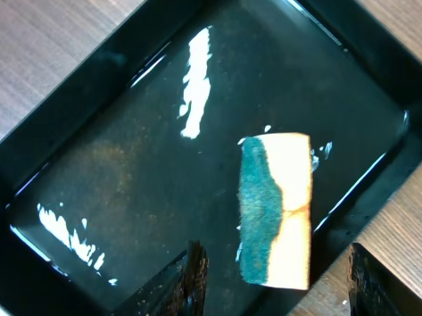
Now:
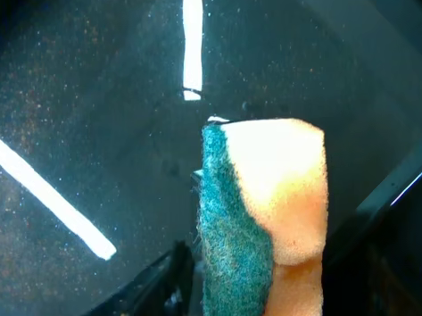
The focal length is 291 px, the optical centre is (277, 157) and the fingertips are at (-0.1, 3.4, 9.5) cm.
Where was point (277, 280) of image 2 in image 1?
[285, 218]
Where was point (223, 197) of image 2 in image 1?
[257, 171]
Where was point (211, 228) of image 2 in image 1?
[247, 192]
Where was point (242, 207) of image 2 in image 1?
[269, 173]
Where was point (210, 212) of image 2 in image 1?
[247, 183]
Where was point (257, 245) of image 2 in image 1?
[275, 197]
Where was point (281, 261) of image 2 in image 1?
[287, 207]
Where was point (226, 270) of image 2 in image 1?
[256, 215]
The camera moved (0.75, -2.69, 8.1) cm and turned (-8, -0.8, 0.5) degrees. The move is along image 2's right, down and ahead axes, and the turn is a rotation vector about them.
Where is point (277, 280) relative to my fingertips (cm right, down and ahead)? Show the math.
Same point in image 1: (285, 218)
Lens distortion: small
Corrected for the turn = (285, 218) rotated by (8, 0.8, -0.5) degrees = (289, 176)
Parallax in y = 176 - 280 = -104 px
Pixels from centre = 176 - 157 = 19 px
Depth = (focal length * move down - pixels from centre * move ahead) / parallax = (291 * (-2.69) - 19 * 8.1) / (-104) = (-782.79 - 153.9) / (-104) = -936.69 / (-104) = 9.0 cm
Right of the camera = (x - centre x) * depth / focal length = (277 - 277) * 9.0 / 291 = 0.0 cm
Down from the camera = (y - centre y) * depth / focal length = (280 - 157) * 9.0 / 291 = 3.8 cm
From the fingertips = (right, down, depth) - fingertips = (0.0, 3.8, 9.0) - (-0.1, 3.4, 9.5) = (0.1, 0.4, -0.5) cm
Between the fingers? yes
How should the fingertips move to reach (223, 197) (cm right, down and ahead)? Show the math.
Same point in image 1: (257, 171)
Lens distortion: small
Corrected for the turn = (257, 171) rotated by (8, 0.8, -0.5) degrees = (261, 130)
Parallax in y = 130 - 197 = -67 px
Pixels from centre = 130 - 157 = -27 px
Depth = (focal length * move down - pixels from centre * move ahead) / parallax = (291 * (-2.69) - (-27) * 8.1) / (-67) = (-782.79 - (-218.7)) / (-67) = -564.09 / (-67) = 8.4 cm
Right of the camera = (x - centre x) * depth / focal length = (223 - 277) * 8.4 / 291 = -1.6 cm
Down from the camera = (y - centre y) * depth / focal length = (197 - 157) * 8.4 / 291 = 1.2 cm
From the fingertips = (right, down, depth) - fingertips = (-1.6, 1.2, 8.4) - (-0.1, 3.4, 9.5) = (-1.5, -2.2, -1.1) cm
Between the fingers? no
